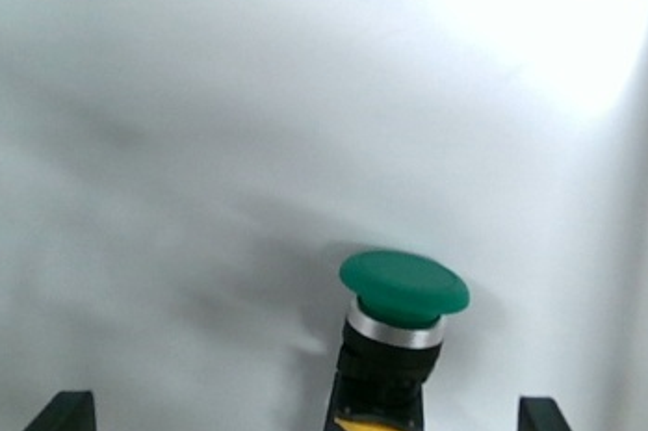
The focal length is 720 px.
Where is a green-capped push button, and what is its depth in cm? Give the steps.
Location: (407, 290)
Edge pixels: (349, 289), (466, 289)
Apparent span = 466 − 349 = 117 px
Real span ≈ 3.6 cm
Depth = focal length × real span ÷ apparent span = 720 × 3.6 ÷ 117 = 22.2 cm
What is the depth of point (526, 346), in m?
0.24
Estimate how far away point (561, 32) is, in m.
0.22
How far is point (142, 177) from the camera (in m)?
0.23
